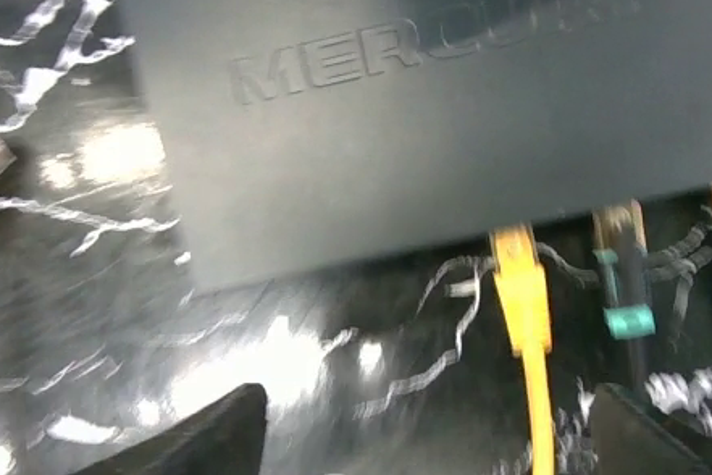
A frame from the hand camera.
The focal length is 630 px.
> Suppose the planner flips the frame vertically. Which side, left or right, holds the switch port seen at (507,215)?
right
> To slide the switch port seen at (507,215) toward the centre of the photo, which side of it should I push, right or left?
right
